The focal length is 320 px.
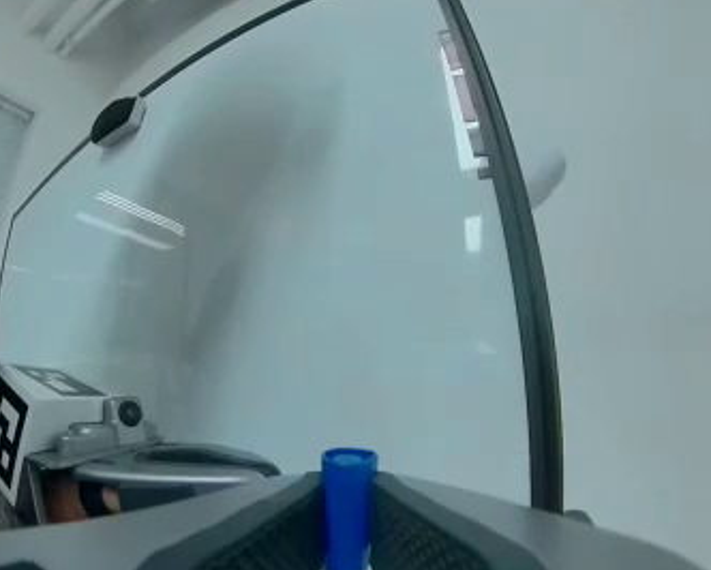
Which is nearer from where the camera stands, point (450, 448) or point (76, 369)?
point (450, 448)

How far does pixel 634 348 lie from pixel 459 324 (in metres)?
0.13

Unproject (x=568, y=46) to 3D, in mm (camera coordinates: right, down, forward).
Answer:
(213, -244, 256)

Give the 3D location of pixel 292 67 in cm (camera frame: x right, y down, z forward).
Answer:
(-7.1, -25.1, 33.5)

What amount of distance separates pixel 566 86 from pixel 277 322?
337 mm

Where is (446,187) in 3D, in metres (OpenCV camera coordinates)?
(0.069, -0.075, 0.239)

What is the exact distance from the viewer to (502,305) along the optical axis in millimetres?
206

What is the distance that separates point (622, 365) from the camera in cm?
18.9

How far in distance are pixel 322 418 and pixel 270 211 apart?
0.626 feet

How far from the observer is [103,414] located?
0.15m

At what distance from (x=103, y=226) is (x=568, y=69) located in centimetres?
61.7

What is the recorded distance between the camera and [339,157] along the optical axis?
28.2 cm

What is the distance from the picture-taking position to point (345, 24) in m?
0.33

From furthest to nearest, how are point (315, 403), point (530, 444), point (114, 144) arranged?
1. point (114, 144)
2. point (315, 403)
3. point (530, 444)

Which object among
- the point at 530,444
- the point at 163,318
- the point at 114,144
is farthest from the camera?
the point at 114,144

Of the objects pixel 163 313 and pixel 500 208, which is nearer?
pixel 500 208

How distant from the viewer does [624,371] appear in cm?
18.8

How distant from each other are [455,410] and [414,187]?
0.553 feet

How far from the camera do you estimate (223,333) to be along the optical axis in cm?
28.5

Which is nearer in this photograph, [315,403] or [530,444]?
[530,444]

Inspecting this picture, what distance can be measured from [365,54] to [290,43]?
11.7 cm

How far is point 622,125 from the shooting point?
0.730 feet

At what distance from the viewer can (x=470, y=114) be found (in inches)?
9.54
